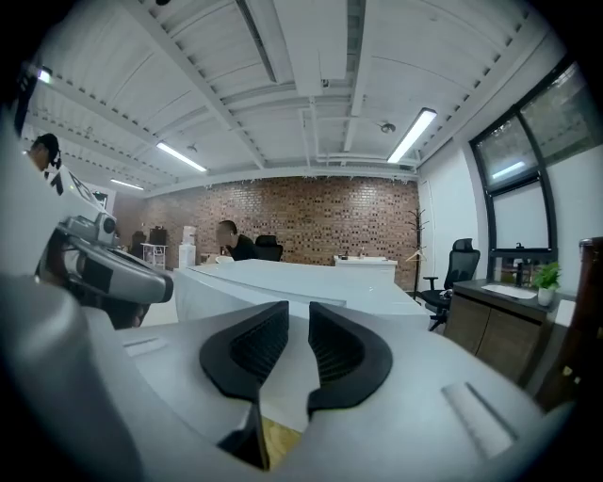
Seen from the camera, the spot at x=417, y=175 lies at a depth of 2.44 m.
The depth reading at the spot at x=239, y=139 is 2.08 m.
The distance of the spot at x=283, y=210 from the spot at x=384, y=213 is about 2.15 m.
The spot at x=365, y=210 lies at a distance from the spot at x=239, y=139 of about 2.73 m.
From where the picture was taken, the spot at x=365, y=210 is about 2.75 m away.
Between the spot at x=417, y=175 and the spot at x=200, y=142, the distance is 4.65 m.
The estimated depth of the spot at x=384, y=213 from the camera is 2.68 m.
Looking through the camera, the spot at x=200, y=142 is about 2.22 m away.
